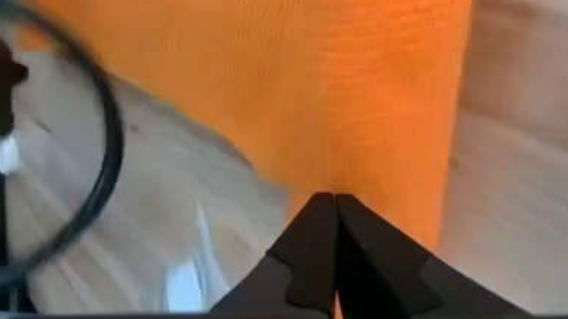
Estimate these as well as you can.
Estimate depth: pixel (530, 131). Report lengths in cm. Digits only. 11.5
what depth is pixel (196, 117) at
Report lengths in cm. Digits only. 19.3
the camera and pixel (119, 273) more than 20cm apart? Yes.
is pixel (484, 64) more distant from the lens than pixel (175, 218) No.
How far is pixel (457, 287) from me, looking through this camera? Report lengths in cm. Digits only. 6.5
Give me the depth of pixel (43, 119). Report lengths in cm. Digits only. 33.5
